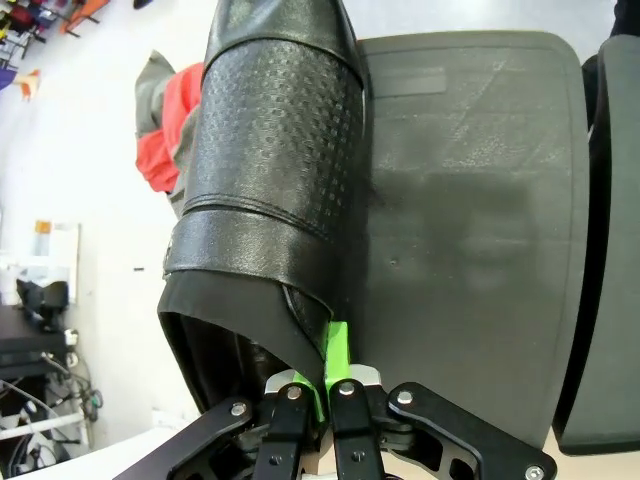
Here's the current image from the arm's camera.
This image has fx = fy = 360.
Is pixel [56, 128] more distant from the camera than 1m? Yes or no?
Yes
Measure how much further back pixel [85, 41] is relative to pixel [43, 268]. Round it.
0.3m
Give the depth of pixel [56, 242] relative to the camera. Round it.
2.0m
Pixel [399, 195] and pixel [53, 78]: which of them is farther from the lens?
Pixel [53, 78]
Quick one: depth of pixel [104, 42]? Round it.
2.2m
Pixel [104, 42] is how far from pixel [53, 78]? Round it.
0.9m
